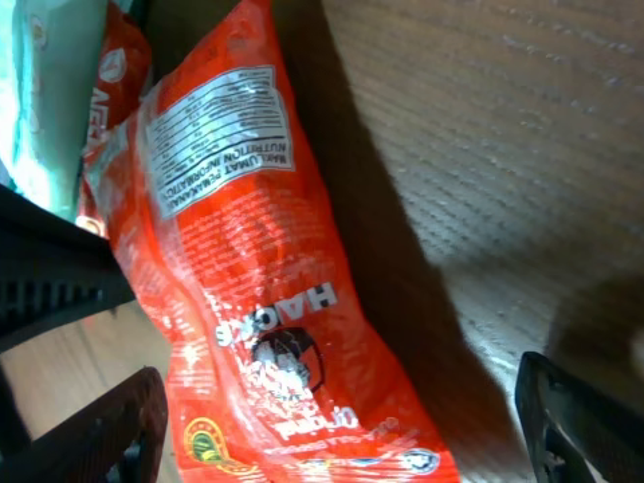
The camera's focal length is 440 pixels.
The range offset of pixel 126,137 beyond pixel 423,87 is 2.8 cm.
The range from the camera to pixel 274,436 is 10.9 cm.
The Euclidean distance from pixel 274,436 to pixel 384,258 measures 5.5 cm.
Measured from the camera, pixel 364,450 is 10.2 cm away.
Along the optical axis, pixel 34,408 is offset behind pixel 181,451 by 18.2 cm.
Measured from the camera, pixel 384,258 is 12.4 cm away.
